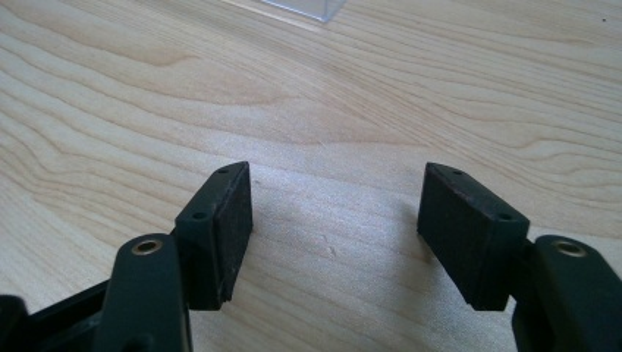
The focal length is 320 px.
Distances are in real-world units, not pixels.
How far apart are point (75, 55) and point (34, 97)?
0.091 feet

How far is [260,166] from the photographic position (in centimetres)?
12.0

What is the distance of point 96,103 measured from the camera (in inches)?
5.29

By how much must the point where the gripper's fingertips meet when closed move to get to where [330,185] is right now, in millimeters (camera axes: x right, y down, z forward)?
(-1, -3, 4)

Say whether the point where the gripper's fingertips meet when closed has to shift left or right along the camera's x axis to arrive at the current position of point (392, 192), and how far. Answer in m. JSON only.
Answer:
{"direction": "right", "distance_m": 0.021}

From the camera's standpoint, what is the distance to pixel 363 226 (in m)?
0.108

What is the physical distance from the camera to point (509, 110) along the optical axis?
134 mm

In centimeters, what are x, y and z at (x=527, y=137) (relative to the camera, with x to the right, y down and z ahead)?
(8.7, -1.5, 12.7)

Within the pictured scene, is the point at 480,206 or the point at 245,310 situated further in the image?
the point at 245,310

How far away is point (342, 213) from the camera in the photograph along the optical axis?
0.111 metres

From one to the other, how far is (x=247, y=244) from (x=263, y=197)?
0.019m

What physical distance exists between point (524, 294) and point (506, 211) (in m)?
0.017

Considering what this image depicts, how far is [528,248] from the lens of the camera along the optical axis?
66 millimetres

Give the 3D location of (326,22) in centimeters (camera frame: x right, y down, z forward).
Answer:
(0.8, -7.7, 16.0)

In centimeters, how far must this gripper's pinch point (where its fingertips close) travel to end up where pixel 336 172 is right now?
1.0

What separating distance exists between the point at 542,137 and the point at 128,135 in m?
0.166

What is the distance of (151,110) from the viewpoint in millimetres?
133

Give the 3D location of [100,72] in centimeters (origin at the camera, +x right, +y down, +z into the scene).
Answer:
(-9.5, -4.7, 14.3)

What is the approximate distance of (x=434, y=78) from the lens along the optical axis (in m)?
0.142

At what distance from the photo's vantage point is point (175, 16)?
162 millimetres

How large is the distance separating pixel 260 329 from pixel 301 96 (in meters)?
0.091

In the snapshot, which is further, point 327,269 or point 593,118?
point 593,118

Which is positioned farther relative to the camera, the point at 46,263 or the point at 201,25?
the point at 201,25

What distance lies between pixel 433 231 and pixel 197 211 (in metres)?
0.063

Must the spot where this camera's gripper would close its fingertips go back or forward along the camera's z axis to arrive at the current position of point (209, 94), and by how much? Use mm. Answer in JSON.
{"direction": "forward", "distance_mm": 24}

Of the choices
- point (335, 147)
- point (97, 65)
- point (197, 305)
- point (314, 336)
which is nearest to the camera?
point (197, 305)

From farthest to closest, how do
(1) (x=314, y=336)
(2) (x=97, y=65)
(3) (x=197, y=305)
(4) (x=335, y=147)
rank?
(2) (x=97, y=65) → (4) (x=335, y=147) → (1) (x=314, y=336) → (3) (x=197, y=305)
